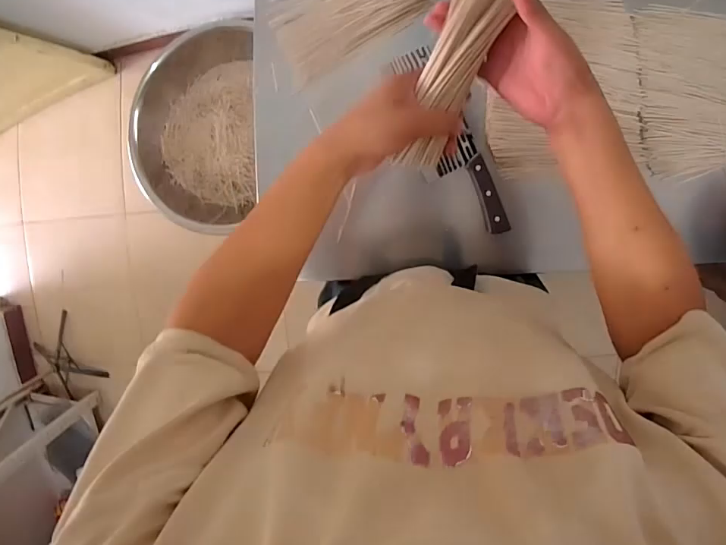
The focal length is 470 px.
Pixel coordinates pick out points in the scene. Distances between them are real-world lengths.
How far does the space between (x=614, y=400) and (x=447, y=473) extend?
0.567ft

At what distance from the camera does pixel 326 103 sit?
669 millimetres

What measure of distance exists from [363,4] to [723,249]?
974mm

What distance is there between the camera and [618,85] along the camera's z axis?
1.983 feet

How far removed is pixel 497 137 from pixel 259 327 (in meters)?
0.456

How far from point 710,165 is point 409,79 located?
0.608 m

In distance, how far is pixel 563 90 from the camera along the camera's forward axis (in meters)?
0.349

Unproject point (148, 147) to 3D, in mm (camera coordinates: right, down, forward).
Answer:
(-733, -412, 1425)

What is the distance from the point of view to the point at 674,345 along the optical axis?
314 millimetres

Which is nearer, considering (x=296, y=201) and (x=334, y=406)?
(x=334, y=406)

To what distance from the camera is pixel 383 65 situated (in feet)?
2.127

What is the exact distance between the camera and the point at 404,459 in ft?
0.893

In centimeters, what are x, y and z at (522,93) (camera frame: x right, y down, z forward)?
(14.4, -16.1, 38.1)

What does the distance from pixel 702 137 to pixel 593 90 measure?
46.5cm

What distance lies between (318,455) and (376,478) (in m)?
0.044

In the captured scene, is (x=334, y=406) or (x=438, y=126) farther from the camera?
(x=438, y=126)

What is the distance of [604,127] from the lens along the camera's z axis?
0.344m

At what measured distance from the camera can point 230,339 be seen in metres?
0.396

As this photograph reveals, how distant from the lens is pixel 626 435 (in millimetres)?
258

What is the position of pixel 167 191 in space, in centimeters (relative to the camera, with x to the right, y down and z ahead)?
(-65.8, -26.2, 145.8)
